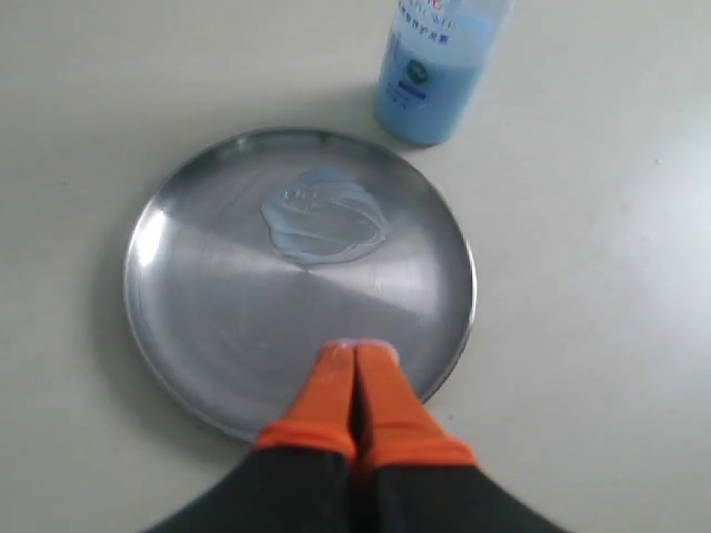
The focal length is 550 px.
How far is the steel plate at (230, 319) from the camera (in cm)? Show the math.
Physical size ≈ 25.5 cm
Edges: (128, 315), (461, 236)
Size in the image = √((461 - 128)² + (315 - 236)²) = 342 px
Distance from the camera = focal length · physical size / size in the image = 550 · 25.5 / 342 = 41.0 cm
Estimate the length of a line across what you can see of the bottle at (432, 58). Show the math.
Physical size ≈ 7.7 cm
Edges: (389, 39), (477, 78)
Size in the image = √((477 - 389)² + (78 - 39)²) = 96 px
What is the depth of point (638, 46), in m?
0.611
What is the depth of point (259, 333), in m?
0.391
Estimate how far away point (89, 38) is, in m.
0.504
